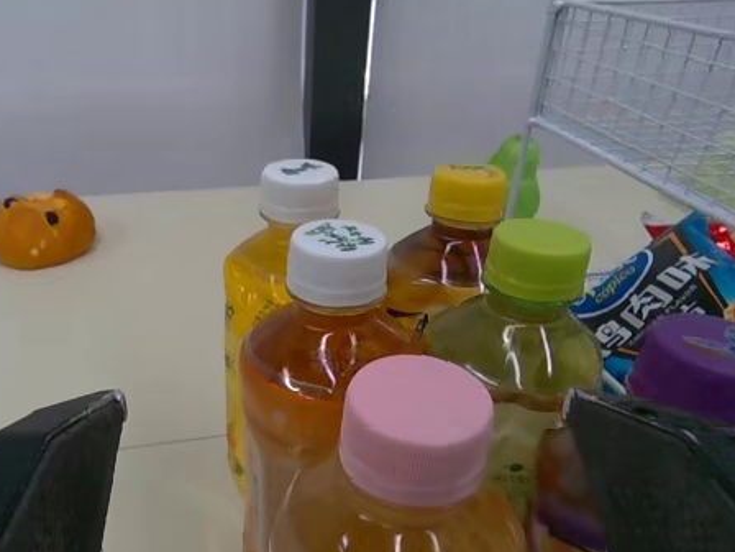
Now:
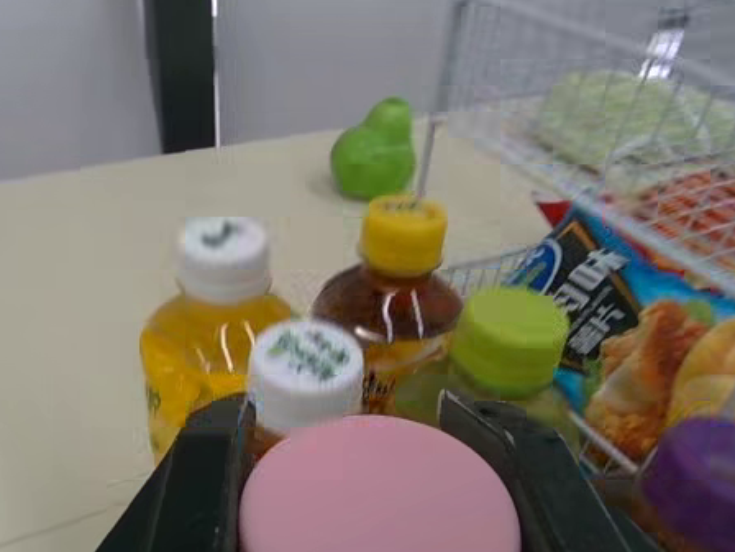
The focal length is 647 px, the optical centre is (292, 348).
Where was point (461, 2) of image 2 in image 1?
[559, 10]
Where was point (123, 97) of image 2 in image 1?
[278, 139]
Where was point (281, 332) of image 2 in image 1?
[321, 224]
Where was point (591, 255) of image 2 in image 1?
[682, 258]
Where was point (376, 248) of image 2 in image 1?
[438, 201]
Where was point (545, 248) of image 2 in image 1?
[639, 256]
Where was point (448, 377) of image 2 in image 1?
[482, 303]
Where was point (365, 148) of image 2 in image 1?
hidden
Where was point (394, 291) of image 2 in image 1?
[454, 242]
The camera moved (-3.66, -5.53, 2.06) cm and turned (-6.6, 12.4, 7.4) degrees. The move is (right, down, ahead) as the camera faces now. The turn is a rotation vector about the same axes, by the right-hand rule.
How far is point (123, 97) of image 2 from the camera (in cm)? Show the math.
Match in image 1: (278, 139)
Lens distortion: small
Corrected for the turn = (278, 139) rotated by (6.6, -12.4, -7.4) degrees = (97, 58)
Parallax in y = 58 - 97 = -39 px
Pixels from centre = 58 - 348 = -290 px
Depth = (focal length · move down - pixels from centre · move ahead) / parallax = (647 · (-5.53) - (-290) · 2.06) / (-39) = (-3577.91 - (-597.4)) / (-39) = -2980.51 / (-39) = 76.4 cm
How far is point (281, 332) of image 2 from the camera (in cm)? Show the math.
Match in image 1: (321, 224)
Lens distortion: small
Corrected for the turn = (321, 224) rotated by (6.6, -12.4, -7.4) degrees = (157, 148)
Parallax in y = 148 - 332 = -184 px
Pixels from centre = 148 - 348 = -200 px
Depth = (focal length · move down - pixels from centre · move ahead) / parallax = (647 · (-5.53) - (-200) · 2.06) / (-184) = (-3577.91 - (-412)) / (-184) = -3165.91 / (-184) = 17.2 cm
